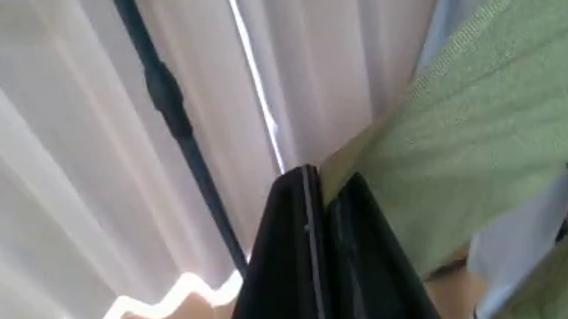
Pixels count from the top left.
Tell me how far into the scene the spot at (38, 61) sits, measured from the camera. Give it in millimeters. The depth is 751 mm.
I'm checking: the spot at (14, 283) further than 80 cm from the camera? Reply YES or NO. YES
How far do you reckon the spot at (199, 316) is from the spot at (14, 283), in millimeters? Roughly 445 mm.
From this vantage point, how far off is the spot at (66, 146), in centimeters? I'd estimate 86.3 cm.
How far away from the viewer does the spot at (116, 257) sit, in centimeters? Somewhere near 109.5 cm.
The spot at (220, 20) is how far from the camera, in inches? Roughly 30.9 in from the viewpoint.
